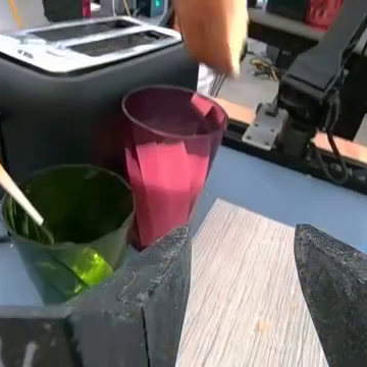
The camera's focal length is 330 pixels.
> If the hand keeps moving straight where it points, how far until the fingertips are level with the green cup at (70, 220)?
15.7 cm.
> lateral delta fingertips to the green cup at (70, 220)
Left 13.4 cm.
